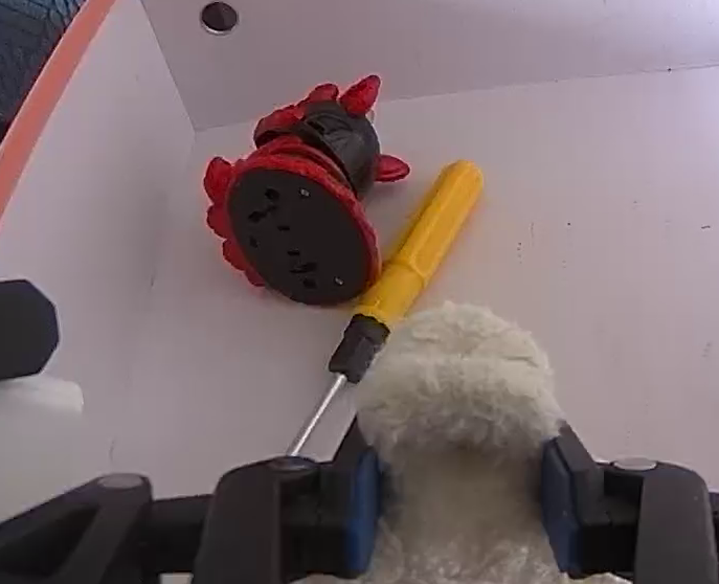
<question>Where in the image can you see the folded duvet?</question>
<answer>Can't see any folded duvet</answer>
<question>Under 19 inches from the camera, the screwdriver at pixel (413, 252)?</question>
<answer>Yes</answer>
<question>What's the camera's distance to the surface at (508, 329) (inches)?</question>
<answer>5.4</answer>
<question>Is the fluffy toy at pixel (457, 392) at a shallower depth than the surface at (645, 117)?</question>
<answer>Yes</answer>
<question>The surface at (111, 90) and the surface at (193, 106): which is further from the camera?</question>
<answer>surface at (193, 106)</answer>
